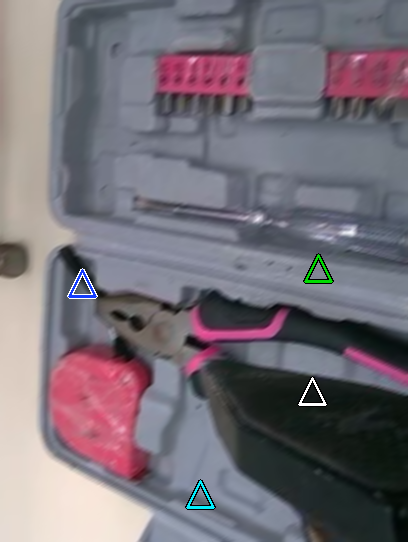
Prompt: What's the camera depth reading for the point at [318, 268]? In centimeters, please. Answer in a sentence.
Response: The z-distance from the camera to the point at [318, 268] is 21.3 cm.

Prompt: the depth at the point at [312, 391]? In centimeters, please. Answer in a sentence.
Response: The point at [312, 391] is at a depth of 8.6 cm.

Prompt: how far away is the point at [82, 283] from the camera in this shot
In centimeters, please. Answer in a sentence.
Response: The camera sees the point at [82, 283] at a depth of 28.3 cm.

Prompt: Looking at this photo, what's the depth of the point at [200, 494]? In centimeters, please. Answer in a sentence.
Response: The depth at the point at [200, 494] is 27.2 cm.

